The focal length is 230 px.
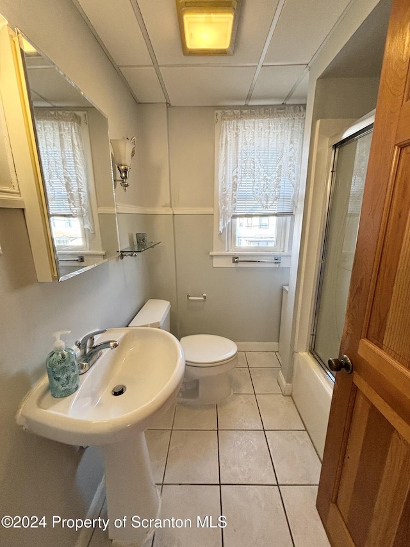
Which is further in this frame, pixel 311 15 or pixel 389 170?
pixel 311 15

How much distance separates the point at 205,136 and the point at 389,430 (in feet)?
6.95

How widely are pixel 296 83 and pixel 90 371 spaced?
2.11 m

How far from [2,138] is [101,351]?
0.83 metres

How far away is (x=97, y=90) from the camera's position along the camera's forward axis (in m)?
1.20

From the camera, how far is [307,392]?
1532 millimetres

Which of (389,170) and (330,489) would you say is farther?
(330,489)

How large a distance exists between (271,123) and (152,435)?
8.07 feet

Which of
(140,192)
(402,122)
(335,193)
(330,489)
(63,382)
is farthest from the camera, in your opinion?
(140,192)

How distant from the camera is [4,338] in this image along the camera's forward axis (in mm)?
660

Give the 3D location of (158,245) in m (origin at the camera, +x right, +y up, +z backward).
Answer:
(-0.43, 0.25, -2.12)

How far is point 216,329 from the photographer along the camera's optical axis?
7.70 feet

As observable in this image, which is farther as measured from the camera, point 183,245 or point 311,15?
point 183,245

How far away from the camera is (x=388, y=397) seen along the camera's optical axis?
0.67m

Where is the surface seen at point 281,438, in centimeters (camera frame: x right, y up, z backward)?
(49, -106, -149)

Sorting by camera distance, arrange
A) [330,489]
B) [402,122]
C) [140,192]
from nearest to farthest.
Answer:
[402,122] < [330,489] < [140,192]

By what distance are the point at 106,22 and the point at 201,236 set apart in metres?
1.39

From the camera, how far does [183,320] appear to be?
7.56 ft

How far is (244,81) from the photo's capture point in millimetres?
1547

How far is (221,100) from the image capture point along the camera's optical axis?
1792 millimetres

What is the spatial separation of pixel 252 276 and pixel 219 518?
1632mm

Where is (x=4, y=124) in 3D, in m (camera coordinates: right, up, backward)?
(-0.58, 0.43, -0.67)

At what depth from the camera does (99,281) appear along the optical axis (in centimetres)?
119
